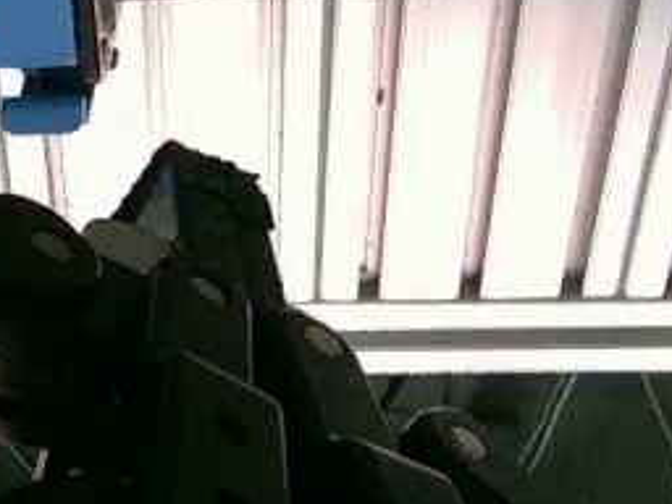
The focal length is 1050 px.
[request] Of the surface at column 345, row 150 and the surface at column 150, row 213, which sits deeper in the scene?
[a] the surface at column 345, row 150
[b] the surface at column 150, row 213
[reply] a
[request] I'm trying to figure out if the surface at column 605, row 494 or the surface at column 465, row 93 is closer to the camera. Which?
[a] the surface at column 465, row 93
[b] the surface at column 605, row 494
[reply] a
[request] i need the depth for the surface at column 468, row 132
[a] 40 cm
[b] 81 cm
[reply] a
[request] What depth would a depth sensor at the camera report for the surface at column 576, row 282?
[a] 44 cm
[b] 29 cm
[c] 66 cm
[d] 19 cm
[reply] a
[request] From this vantage point, how far off is the surface at column 421, row 311?
[a] 43 cm
[b] 63 cm
[reply] a
